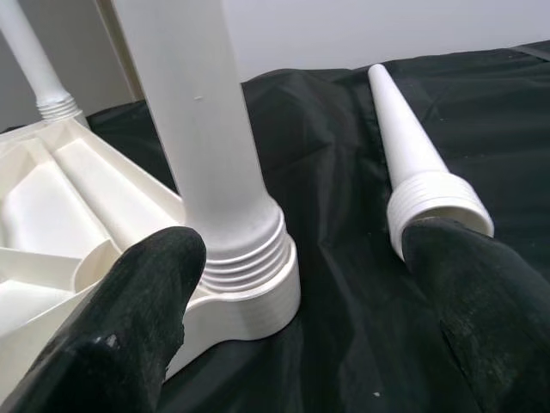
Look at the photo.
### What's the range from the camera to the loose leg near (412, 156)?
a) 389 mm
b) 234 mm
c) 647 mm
b)

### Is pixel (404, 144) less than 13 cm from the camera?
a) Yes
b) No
b)

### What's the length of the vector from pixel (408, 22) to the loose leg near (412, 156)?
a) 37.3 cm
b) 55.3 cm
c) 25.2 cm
a)

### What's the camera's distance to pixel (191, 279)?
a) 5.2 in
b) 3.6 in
b)

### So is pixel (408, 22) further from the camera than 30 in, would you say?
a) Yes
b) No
b)

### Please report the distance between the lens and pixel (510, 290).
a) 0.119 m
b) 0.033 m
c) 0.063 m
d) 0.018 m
c)

